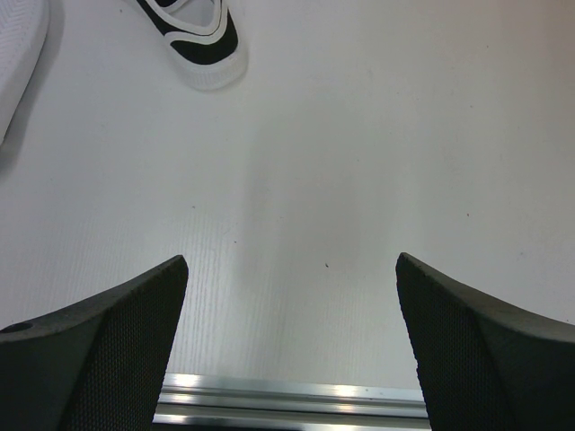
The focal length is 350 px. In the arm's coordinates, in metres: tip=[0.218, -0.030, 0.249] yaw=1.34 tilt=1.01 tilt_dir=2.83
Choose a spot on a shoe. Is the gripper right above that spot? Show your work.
Shoe: pixel (199, 31)
Spot straight below the gripper: (262, 262)
Offset right in the picture ≈ -0.063 m
Offset up in the picture ≈ 0.211 m
Picture right, in the arm's axes = (cos(yaw), sin(yaw)) = (cos(1.34), sin(1.34)) = (0.229, 0.973)
Picture up, in the arm's axes = (-sin(yaw), cos(yaw)) = (-0.973, 0.229)
Move = offset right * picture right + offset up * picture up = -0.063 * (0.229, 0.973) + 0.211 * (-0.973, 0.229) = (-0.220, -0.013) m
Target = tip + move = (0.218, -0.030) + (-0.220, -0.013) = (-0.002, -0.043) m
Distance to move = sqrt((-0.220)^2 + (-0.013)^2) = 0.220 m
Lined up (within 0.02 m)? 0.220 >= 0.02, so no
